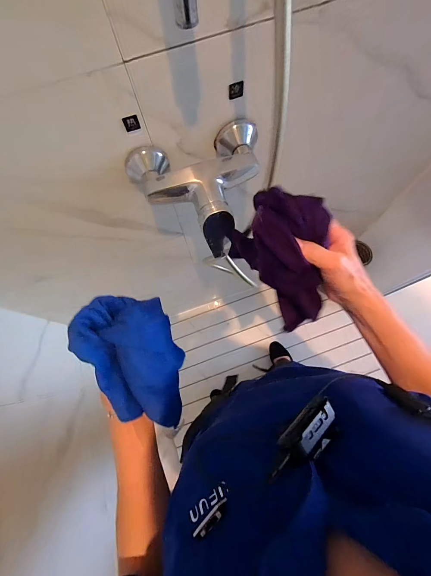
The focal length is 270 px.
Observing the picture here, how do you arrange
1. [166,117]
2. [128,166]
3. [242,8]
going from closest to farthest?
[242,8]
[166,117]
[128,166]

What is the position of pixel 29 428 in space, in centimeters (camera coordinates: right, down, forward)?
(-45.6, 34.5, 65.3)

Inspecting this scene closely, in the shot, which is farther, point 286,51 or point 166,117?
point 166,117

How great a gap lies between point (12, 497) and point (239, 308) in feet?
3.288

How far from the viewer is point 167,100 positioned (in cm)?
34.1

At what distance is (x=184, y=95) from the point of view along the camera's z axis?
34.3cm

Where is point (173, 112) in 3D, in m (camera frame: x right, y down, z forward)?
(-0.056, -0.236, 0.357)

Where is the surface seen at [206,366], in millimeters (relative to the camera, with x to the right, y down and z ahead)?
(-43, 369, 1250)

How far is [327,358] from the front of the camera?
3.997 feet

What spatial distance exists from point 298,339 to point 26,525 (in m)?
1.067

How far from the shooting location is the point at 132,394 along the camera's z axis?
0.338 m

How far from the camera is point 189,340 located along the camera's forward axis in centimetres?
132.2

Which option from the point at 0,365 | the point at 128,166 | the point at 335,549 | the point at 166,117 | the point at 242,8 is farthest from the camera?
the point at 0,365

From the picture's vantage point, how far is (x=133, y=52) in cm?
28.1

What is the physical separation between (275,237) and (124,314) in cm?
21.4

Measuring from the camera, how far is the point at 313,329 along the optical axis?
1.234 metres

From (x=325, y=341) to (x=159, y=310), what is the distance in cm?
105.6

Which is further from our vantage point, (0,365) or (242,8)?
(0,365)

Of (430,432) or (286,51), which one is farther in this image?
(286,51)

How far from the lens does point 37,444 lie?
665 mm

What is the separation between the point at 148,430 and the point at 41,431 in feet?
1.643

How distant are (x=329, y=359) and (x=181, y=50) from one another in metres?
1.228

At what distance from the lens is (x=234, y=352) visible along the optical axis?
51.37 inches
